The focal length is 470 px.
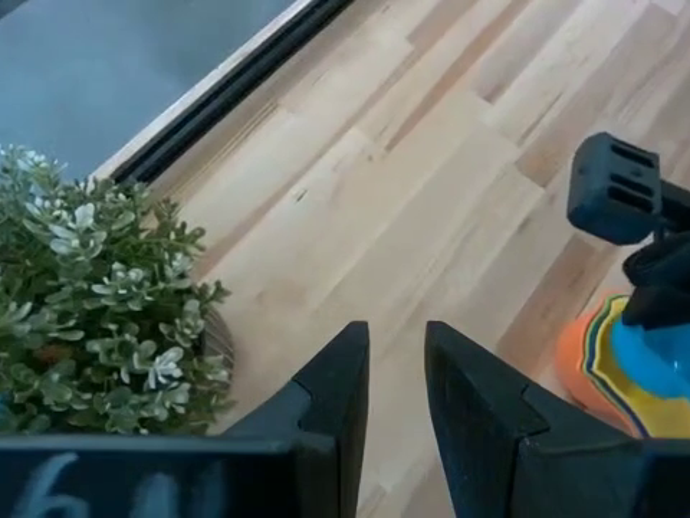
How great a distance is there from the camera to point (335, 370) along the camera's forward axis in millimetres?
78

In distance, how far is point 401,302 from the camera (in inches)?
15.50

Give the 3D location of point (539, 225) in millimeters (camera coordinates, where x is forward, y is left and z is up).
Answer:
(422, -179, 31)

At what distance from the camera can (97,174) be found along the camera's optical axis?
40.7 cm

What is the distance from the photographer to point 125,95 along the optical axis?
1432 mm

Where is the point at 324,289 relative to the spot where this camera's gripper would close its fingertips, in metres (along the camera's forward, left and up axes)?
(0.285, 0.031, -0.006)

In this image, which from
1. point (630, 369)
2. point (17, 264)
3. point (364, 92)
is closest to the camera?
point (17, 264)

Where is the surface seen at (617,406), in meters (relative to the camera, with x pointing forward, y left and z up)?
(0.320, -0.193, -0.104)

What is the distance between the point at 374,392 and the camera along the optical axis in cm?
37.0

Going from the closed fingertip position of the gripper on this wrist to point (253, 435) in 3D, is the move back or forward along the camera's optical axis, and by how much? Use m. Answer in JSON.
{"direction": "back", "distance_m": 0.051}

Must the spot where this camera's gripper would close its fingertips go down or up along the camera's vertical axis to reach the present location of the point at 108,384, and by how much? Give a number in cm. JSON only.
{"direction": "down", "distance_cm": 3.1}

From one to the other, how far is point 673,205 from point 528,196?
0.732 feet

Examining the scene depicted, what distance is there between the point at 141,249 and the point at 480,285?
0.943 ft

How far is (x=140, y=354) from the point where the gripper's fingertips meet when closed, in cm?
12.1

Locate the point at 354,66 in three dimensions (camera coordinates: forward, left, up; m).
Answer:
(0.465, -0.010, 0.192)

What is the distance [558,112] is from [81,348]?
0.461 meters

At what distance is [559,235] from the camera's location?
420 millimetres

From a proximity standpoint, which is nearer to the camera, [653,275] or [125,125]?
[653,275]

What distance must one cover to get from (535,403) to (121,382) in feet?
0.574

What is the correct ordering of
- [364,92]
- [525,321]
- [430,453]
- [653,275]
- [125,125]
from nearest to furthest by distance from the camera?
[653,275], [430,453], [525,321], [364,92], [125,125]

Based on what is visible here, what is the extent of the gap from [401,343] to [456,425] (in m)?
0.304

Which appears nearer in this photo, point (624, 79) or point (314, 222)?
point (314, 222)

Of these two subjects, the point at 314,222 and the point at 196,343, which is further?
the point at 314,222

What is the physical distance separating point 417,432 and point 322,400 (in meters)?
0.322

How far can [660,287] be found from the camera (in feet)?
0.782

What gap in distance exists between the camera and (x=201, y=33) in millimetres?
1509

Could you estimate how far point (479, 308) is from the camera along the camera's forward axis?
39.5 cm
